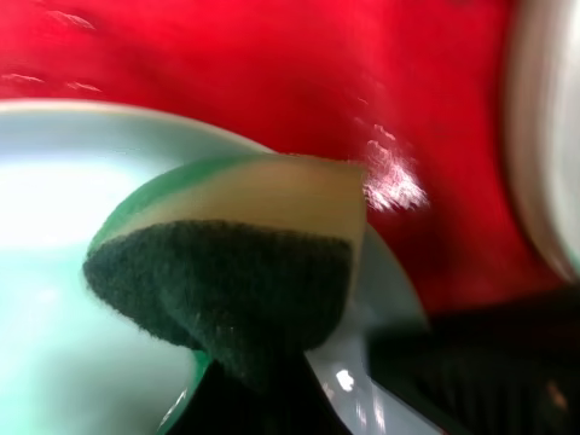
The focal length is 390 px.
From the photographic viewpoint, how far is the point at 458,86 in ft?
0.45

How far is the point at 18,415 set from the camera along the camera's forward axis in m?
0.09

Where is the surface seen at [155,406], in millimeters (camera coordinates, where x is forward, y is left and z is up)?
(103, 37, -51)

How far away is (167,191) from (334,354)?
0.07 meters

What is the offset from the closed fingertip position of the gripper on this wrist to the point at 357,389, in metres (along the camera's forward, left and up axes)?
(0.023, -0.028, -0.017)

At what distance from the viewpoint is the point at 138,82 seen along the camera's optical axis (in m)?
0.09

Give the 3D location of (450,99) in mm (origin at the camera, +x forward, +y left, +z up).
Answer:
(135, -53, 39)

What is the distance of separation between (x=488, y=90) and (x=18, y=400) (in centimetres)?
17.1

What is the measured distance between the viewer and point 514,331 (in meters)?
0.09

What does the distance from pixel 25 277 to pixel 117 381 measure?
0.04m

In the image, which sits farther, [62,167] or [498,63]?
[498,63]

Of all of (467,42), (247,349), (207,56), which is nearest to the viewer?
(247,349)

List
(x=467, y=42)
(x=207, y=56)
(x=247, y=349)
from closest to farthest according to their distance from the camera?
1. (x=247, y=349)
2. (x=207, y=56)
3. (x=467, y=42)

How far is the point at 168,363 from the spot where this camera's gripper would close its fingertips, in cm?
2.5

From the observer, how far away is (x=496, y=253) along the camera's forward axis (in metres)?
0.15

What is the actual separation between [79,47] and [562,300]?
0.13 meters

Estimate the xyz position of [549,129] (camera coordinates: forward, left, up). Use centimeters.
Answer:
(14.5, -9.2, 3.1)

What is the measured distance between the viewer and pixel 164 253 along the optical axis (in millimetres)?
80

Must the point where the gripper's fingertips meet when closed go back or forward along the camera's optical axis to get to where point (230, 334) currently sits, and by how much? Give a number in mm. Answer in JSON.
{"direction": "back", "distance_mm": 18}

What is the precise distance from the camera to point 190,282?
0.08 meters

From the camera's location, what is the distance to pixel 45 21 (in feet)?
0.27

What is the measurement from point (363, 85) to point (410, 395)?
0.09 meters

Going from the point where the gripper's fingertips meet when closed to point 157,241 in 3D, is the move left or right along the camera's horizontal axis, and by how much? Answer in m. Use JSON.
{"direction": "left", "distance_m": 0.020}

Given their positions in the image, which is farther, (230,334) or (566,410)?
(566,410)

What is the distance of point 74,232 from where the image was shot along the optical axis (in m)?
0.09

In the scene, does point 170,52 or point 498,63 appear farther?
point 498,63

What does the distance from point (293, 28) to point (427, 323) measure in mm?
90
